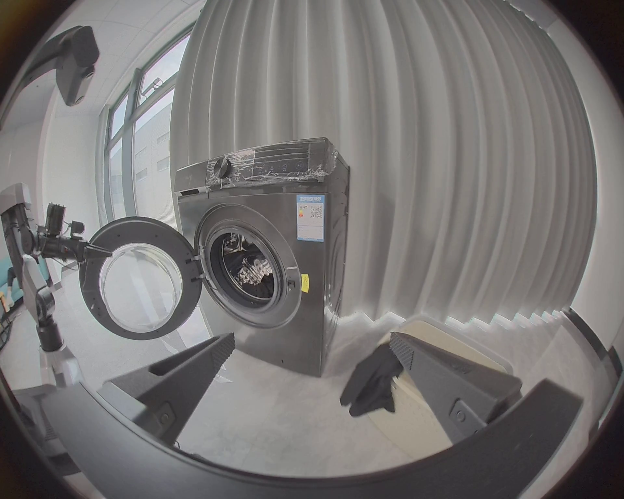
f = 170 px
1. Is the spot at pixel <240, 145> less than 0.36m away from where the picture was taken? Format: JSON
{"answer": false}
2. Which is at less depth: the spot at pixel <390, 295> or the spot at pixel <244, 174>? Format: JSON
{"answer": "spot at pixel <244, 174>"}
3. If I'm looking through this camera, how far away is the spot at pixel <265, 385> (meters)? Format: JSON
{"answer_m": 0.565}
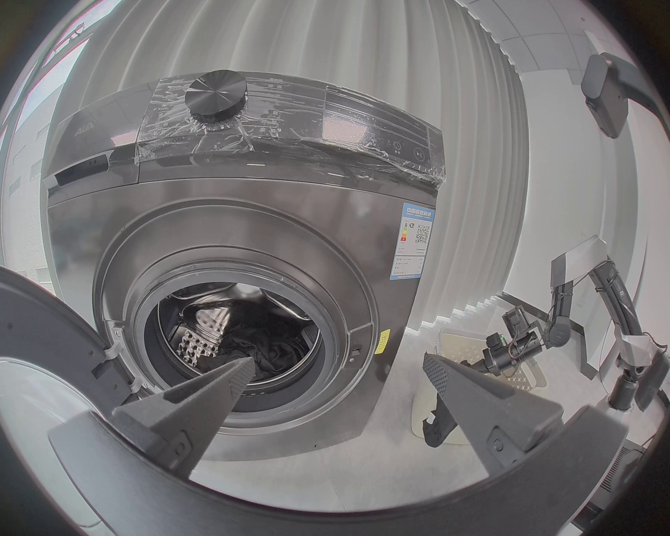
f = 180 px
4. Is the spot at pixel <285, 278> less than 0.11m away from where the picture was taken? Format: JSON
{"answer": false}
5. Which is at less depth: the spot at pixel <396, 258> or the spot at pixel <304, 176>? Format: JSON
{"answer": "spot at pixel <304, 176>"}
6. If I'm looking through this camera, how far away is the spot at pixel <215, 269> (meters)? Format: JSON
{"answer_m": 0.179}
